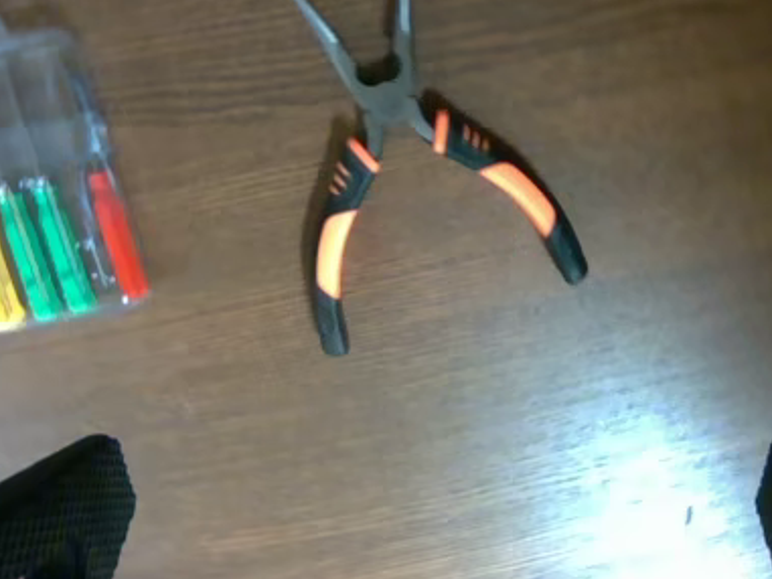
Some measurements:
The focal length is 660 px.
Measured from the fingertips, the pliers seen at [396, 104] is 19 centimetres away.
